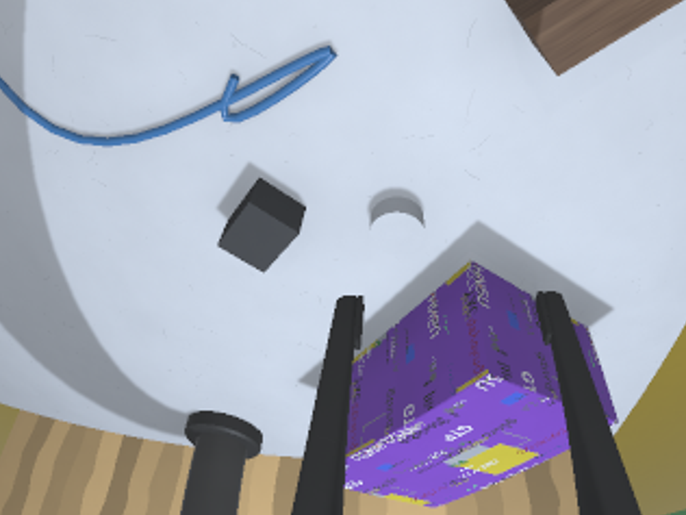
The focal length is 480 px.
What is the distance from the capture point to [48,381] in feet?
1.727

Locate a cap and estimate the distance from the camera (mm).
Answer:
[396, 227], 280 mm

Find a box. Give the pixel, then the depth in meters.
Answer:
(459,394), 0.262 meters

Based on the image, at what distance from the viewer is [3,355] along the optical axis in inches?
19.96

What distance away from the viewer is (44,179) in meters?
0.304

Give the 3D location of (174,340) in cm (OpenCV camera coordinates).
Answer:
(-15.2, 7.6, 41.3)

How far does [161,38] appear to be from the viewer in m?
0.228

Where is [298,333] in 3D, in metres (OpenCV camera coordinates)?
(-0.037, 0.061, 0.385)

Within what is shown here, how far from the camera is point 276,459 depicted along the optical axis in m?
0.703

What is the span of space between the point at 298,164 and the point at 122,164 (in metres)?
0.120

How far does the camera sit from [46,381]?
528mm

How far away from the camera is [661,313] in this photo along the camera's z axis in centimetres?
34.2

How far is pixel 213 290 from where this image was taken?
1.179ft
